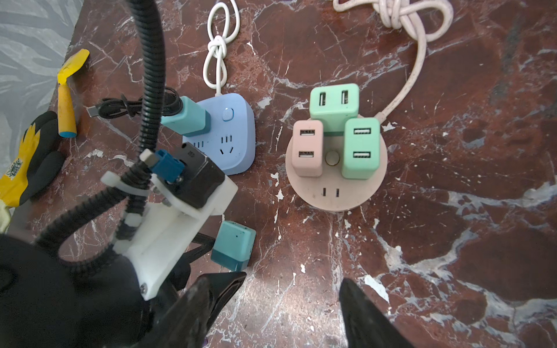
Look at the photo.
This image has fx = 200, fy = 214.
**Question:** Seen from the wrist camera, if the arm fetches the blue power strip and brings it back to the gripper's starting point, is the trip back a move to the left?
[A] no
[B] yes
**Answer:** A

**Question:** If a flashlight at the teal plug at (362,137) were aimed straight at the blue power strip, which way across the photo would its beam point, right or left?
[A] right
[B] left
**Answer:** B

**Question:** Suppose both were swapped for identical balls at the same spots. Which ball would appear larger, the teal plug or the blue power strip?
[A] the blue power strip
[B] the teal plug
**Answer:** B

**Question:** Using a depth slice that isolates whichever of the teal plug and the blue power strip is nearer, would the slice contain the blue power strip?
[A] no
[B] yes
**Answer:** A

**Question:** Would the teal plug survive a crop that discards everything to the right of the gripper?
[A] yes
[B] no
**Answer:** B

